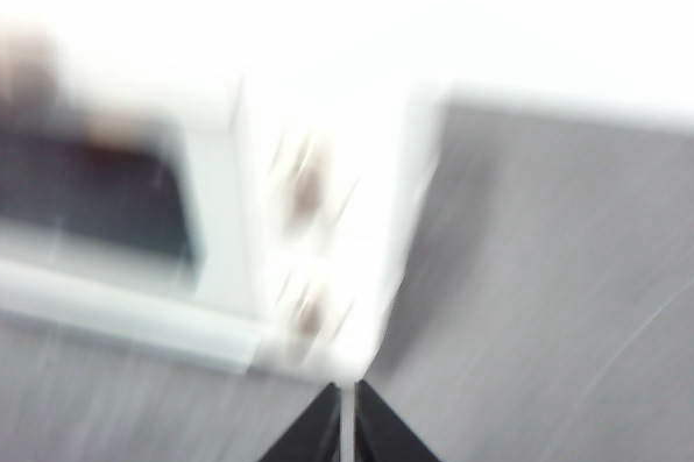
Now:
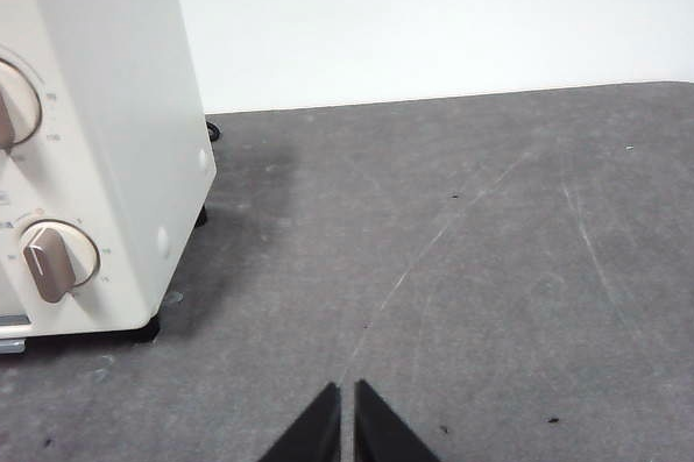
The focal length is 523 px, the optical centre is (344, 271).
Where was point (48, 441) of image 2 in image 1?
hidden
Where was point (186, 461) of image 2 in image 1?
out of view
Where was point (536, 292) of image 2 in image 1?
out of view
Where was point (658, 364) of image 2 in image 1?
out of view
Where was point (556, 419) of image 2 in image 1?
out of view
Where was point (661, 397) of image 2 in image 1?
out of view
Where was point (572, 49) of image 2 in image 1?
out of view
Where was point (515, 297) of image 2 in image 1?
out of view
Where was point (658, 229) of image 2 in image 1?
out of view
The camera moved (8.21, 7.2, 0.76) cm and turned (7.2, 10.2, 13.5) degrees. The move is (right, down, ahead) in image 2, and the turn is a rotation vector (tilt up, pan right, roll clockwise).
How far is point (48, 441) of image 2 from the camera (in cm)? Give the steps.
Same point in image 1: hidden, so can't triangulate
Estimated depth ≈ 26.1 cm
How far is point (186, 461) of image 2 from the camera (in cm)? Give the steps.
Same point in image 1: out of view, so can't triangulate
Estimated depth ≈ 24.6 cm
